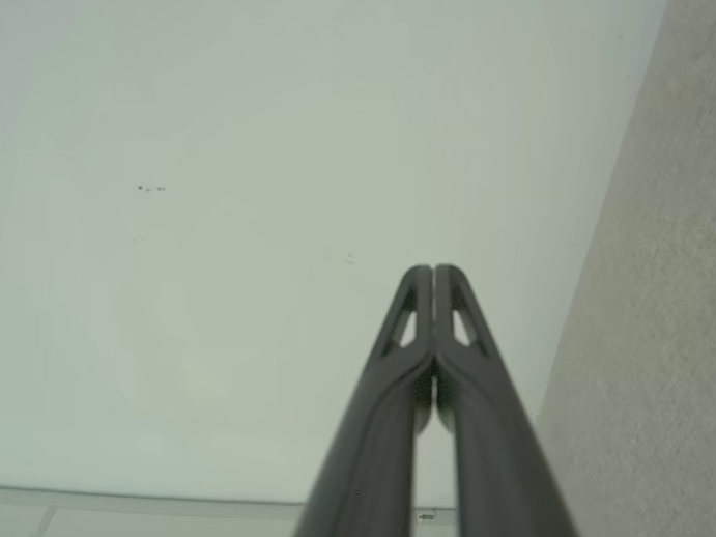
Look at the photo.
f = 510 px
What's the distance from my viewpoint to the spot at pixel (686, 304) in cm? Leave out the unit. -> 23.6
From the spot at pixel (686, 304), how far is the spot at pixel (270, 114) in cm? Leave out the unit. -> 47.7
Give me the depth of the spot at pixel (714, 177). Measure in cm. Leave out the unit. -> 21.9
I'd like to know which is nearer the camera: the spot at pixel (270, 114) or the spot at pixel (514, 22). -> spot at pixel (514, 22)
